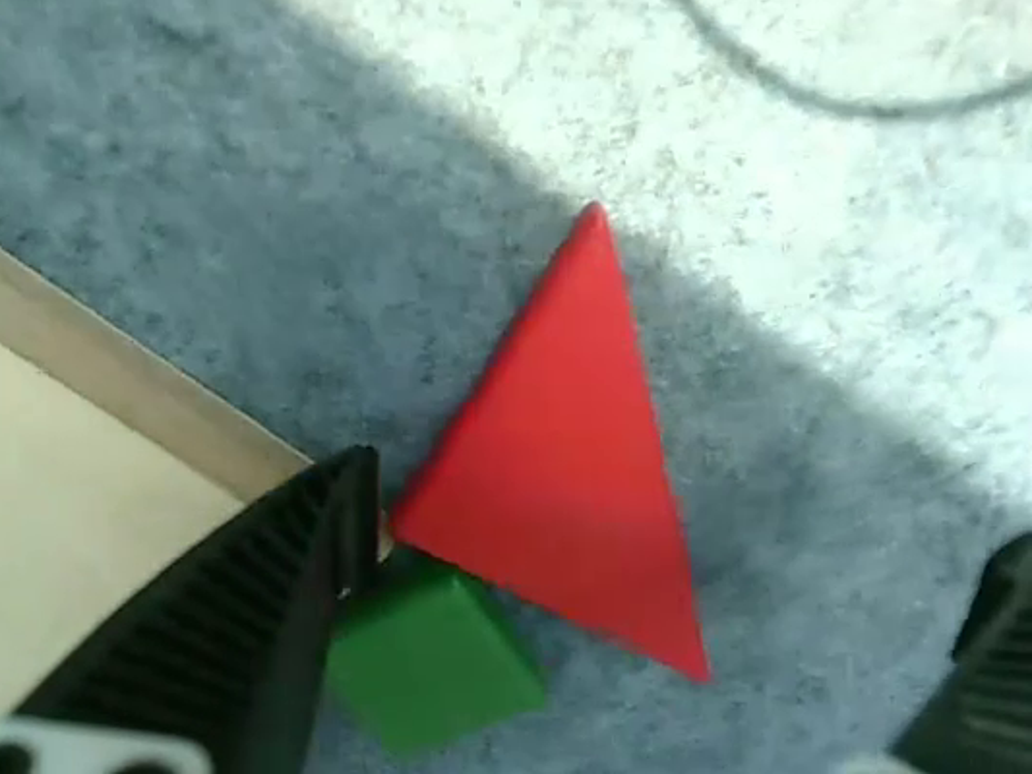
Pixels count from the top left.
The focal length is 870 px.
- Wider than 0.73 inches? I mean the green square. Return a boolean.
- True
